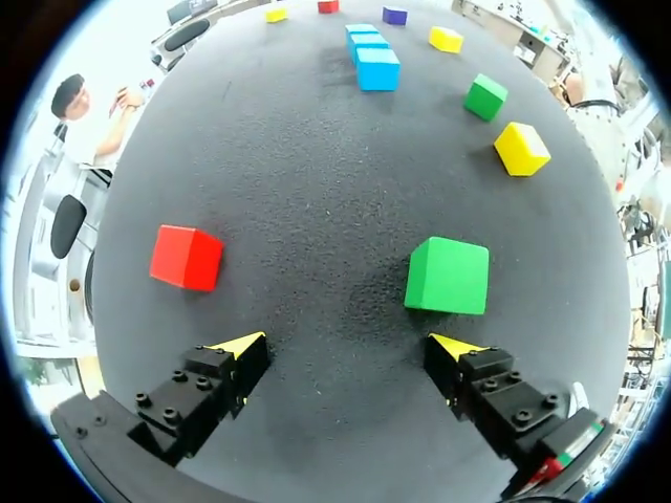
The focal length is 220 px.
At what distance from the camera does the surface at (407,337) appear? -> Close to 4.1 in.
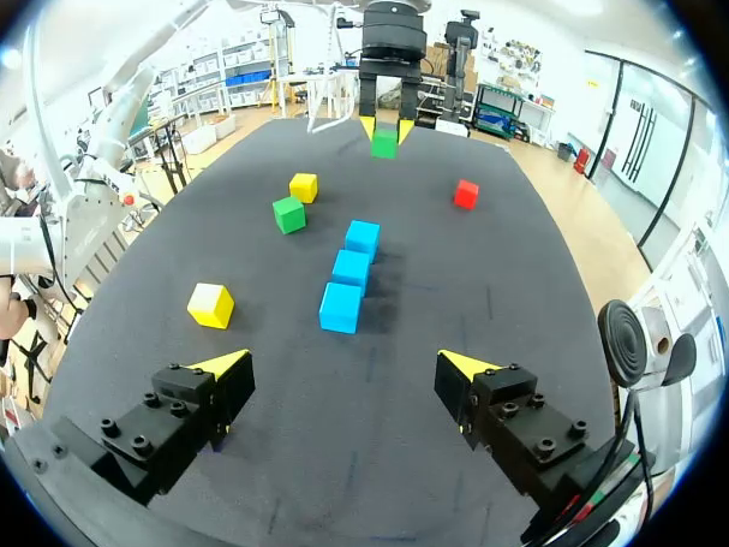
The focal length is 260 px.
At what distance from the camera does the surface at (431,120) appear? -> Close to 108.8 in.
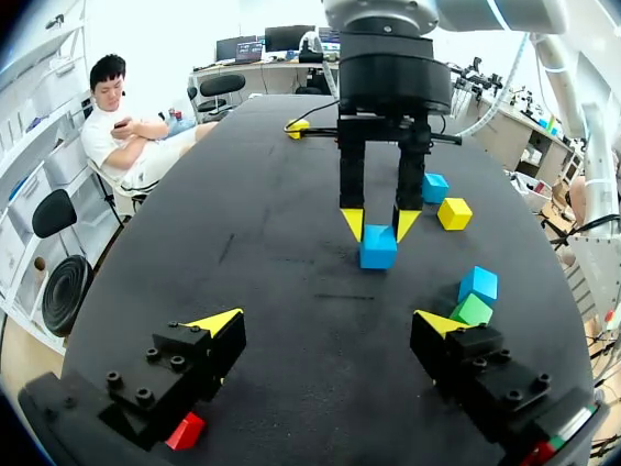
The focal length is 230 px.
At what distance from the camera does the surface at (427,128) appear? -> Close to 5.8 in.
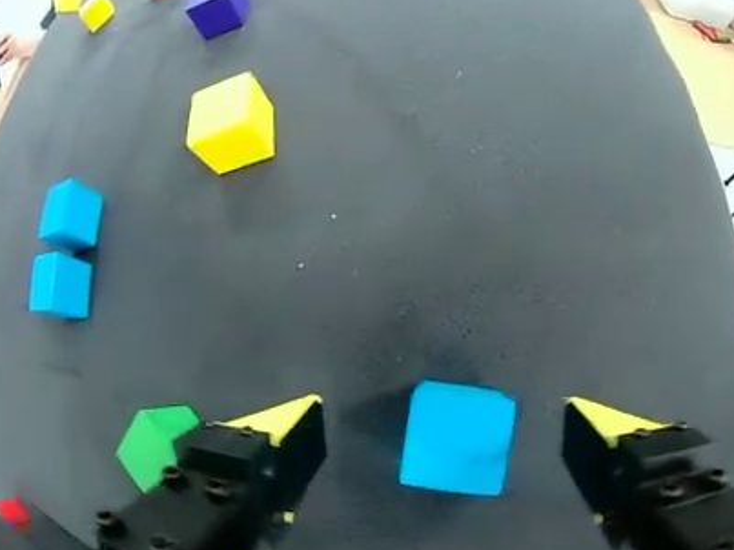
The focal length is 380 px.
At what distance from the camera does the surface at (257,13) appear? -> Close to 7.8 in.
